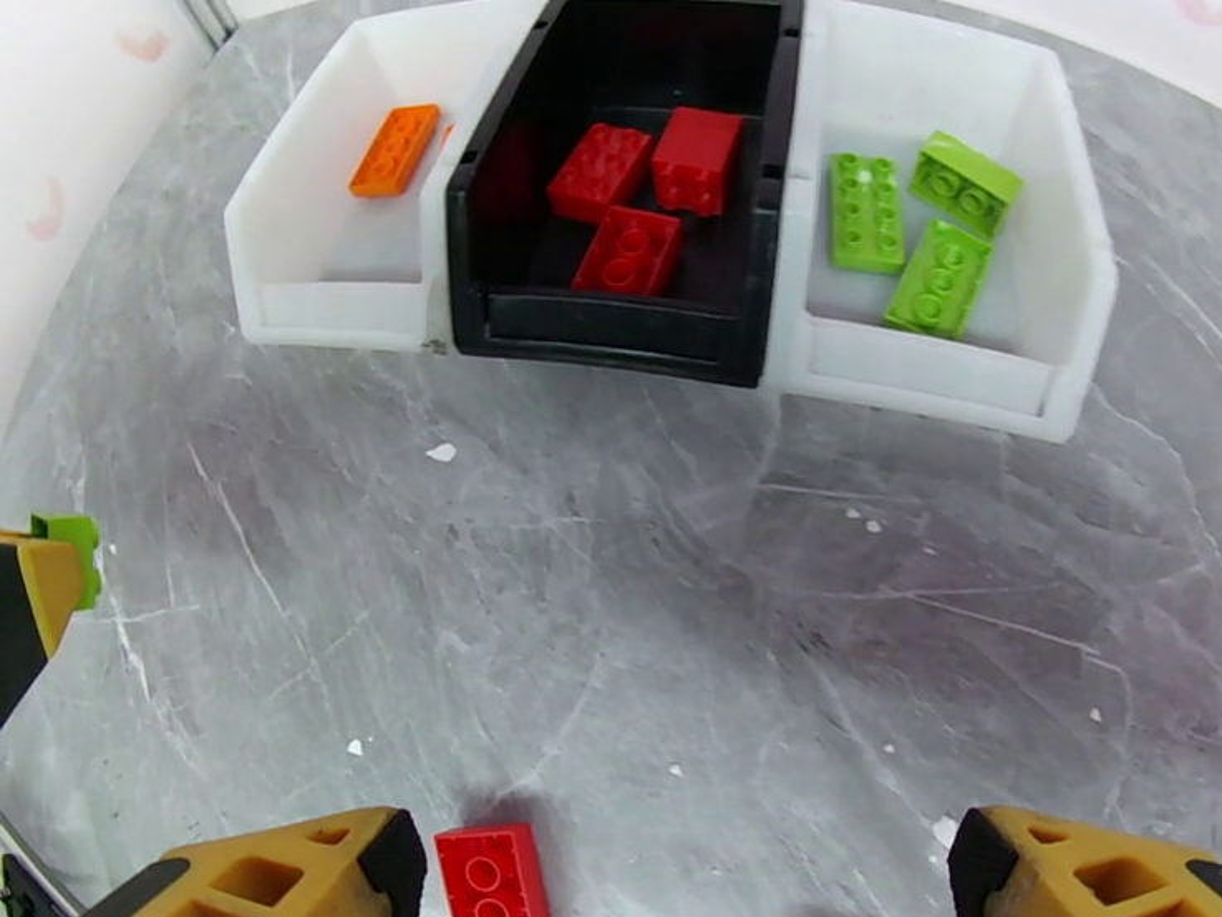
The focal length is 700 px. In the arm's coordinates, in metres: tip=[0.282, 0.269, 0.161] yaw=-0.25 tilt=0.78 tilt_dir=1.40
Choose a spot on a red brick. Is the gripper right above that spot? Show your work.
Red brick: at (498, 904)
Where the gripper would land: (723, 772)
Error right in the image ~ -0.078 m
Error up in the image ~ -0.050 m
Image right, in the arm's axes = (cos(yaw), sin(yaw)) = (cos(-0.25), sin(-0.25)) = (0.969, -0.247)
Image up, in the arm's axes = (-sin(yaw), cos(yaw)) = (0.247, 0.969)
Move = error right * image right + error up * image up = -0.078 * (0.969, -0.247) + (-0.050) * (0.247, 0.969) = (-0.088, -0.029) m
Target = tip + move = (0.282, 0.269) + (-0.088, -0.029) = (0.194, 0.240) m
Distance to move = sqrt((-0.088)**2 + (-0.029)**2) = 0.093 m
Lined up (within 0.02 m)? 0.093 >= 0.02, so no
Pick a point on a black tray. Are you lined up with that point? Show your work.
Black tray: at (597, 340)
Where the gripper would land: (723, 772)
Error right in the image ~ -0.041 m
Error up in the image ~ 0.153 m
Image right, in the arm's axes = (cos(yaw), sin(yaw)) = (cos(-0.25), sin(-0.25)) = (0.969, -0.247)
Image up, in the arm's axes = (-sin(yaw), cos(yaw)) = (0.247, 0.969)
Move = error right * image right + error up * image up = -0.041 * (0.969, -0.247) + 0.153 * (0.247, 0.969) = (-0.002, 0.158) m
Target = tip + move = (0.282, 0.269) + (-0.002, 0.158) = (0.280, 0.427) m
Distance to move = sqrt((-0.002)**2 + 0.158**2) = 0.158 m
Lined up (within 0.02 m)? 0.158 >= 0.02, so no
